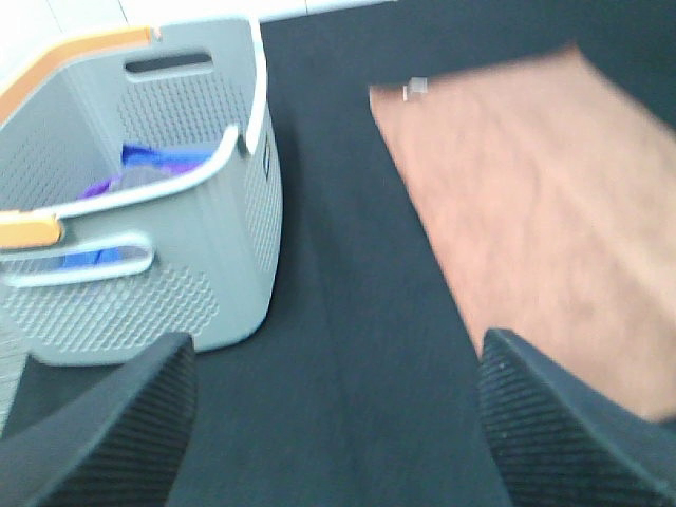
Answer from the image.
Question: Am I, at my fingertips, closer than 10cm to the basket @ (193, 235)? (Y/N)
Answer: N.

